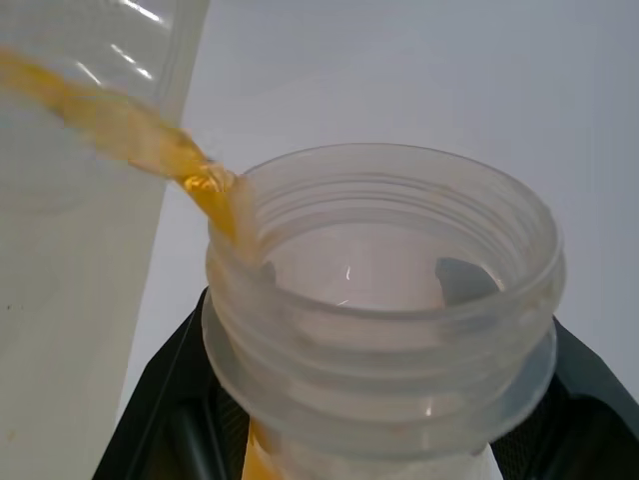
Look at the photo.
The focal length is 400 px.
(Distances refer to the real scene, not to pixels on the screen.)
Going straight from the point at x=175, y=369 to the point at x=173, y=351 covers four millimetres.
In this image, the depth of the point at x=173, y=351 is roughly sixty-eight millimetres.
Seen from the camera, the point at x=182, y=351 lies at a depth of sixty-eight millimetres.
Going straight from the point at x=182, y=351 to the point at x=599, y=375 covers seventy-one millimetres.
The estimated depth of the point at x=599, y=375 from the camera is sixty-five millimetres.
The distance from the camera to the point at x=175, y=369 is sixty-five millimetres.
